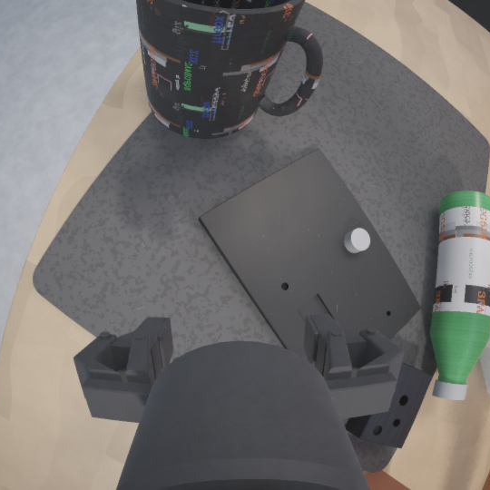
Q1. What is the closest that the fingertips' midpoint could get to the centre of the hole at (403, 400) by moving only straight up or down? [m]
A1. 0.151 meters.

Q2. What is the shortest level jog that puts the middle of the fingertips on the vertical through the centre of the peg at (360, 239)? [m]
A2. 0.117 meters.

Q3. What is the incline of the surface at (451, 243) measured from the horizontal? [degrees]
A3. 81 deg.

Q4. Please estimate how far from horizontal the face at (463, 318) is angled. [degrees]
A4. 48 deg.

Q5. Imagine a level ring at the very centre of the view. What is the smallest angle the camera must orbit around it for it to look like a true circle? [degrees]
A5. 15 deg.

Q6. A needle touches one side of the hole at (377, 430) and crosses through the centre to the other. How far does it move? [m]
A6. 0.008 meters.

